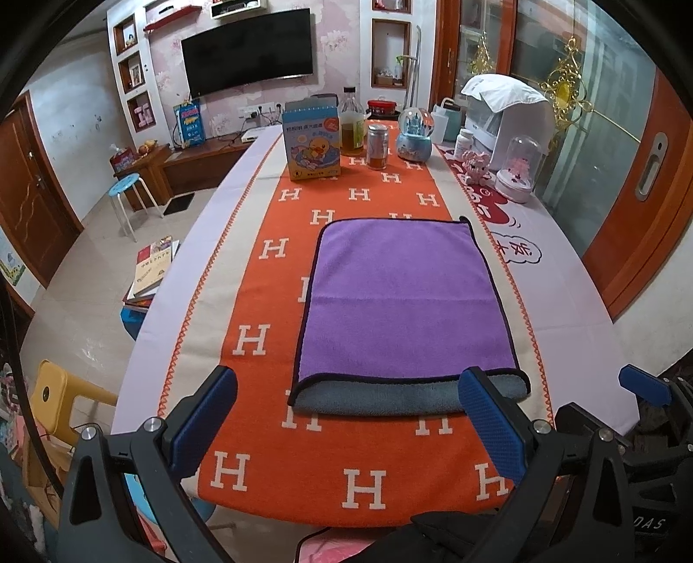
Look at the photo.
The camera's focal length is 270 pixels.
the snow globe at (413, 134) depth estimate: 23.9 inches
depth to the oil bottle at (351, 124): 23.4 inches
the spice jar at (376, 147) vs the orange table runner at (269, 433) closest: the orange table runner
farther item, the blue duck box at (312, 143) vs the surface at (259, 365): the blue duck box at (312, 143)
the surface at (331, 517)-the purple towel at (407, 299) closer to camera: the surface at (331, 517)
